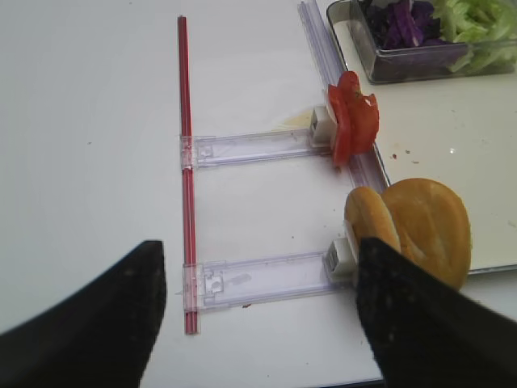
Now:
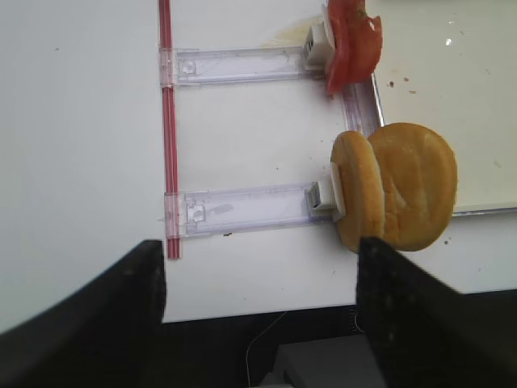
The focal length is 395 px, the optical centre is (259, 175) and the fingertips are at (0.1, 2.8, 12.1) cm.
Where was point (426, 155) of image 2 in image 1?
[434, 203]
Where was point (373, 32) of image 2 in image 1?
[370, 107]
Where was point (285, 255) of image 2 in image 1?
[307, 326]
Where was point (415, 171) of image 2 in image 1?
[427, 220]
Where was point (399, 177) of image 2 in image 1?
[413, 230]
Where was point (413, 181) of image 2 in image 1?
[426, 230]
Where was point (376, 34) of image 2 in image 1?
[373, 108]
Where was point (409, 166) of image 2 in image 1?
[421, 217]
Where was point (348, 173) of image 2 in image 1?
[361, 226]
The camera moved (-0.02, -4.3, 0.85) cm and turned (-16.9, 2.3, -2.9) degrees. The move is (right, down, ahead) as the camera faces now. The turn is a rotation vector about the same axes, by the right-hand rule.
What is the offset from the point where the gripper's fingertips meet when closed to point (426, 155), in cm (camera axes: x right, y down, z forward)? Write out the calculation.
Match in image 1: (434, 203)
Lens distortion: small
Corrected for the turn = (434, 203) rotated by (16.9, -2.3, 2.9) degrees = (420, 94)
Disparity in y = 94 − 155 = -61 px
Pixels from centre = 94 − 175 = -81 px
Depth = (focal length × move down − pixels from centre × move ahead) / disparity = (395 × (-4.3) − (-81) × 0.85) / (-61) = (-1698.5 − (-68.85)) / (-61) = -1629.65 / (-61) = 26.7 cm
Right of the camera = (x − centre x) × depth / focal length = (426 − 259) × 26.7 / 395 = 11.3 cm
Down from the camera = (y − centre y) × depth / focal length = (155 − 175) × 26.7 / 395 = -1.4 cm
From the fingertips = (right, down, depth) − fingertips = (11.3, -1.4, 26.7) − (0.1, 2.8, 12.1) = (11.2, -4.2, 14.6) cm
Would closing now pinch that exact spot? no
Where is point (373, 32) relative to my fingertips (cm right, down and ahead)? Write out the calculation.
Match in image 1: (370, 107)
Lens distortion: small
Corrected for the turn = (370, 107) rotated by (16.9, -2.3, 2.9) degrees = (370, -16)
Disparity in y = -16 − 32 = -48 px
Pixels from centre = -16 − 175 = -191 px
Depth = (focal length × move down − pixels from centre × move ahead) / disparity = (395 × (-4.3) − (-191) × 0.85) / (-48) = (-1698.5 − (-162.35)) / (-48) = -1536.15 / (-48) = 32.0 cm
Right of the camera = (x − centre x) × depth / focal length = (373 − 259) × 32.0 / 395 = 9.2 cm
Down from the camera = (y − centre y) × depth / focal length = (32 − 175) × 32.0 / 395 = -11.6 cm
From the fingertips = (right, down, depth) − fingertips = (9.2, -11.6, 32.0) − (0.1, 2.8, 12.1) = (9.1, -14.4, 19.9) cm
Would closing now pinch that exact spot? no
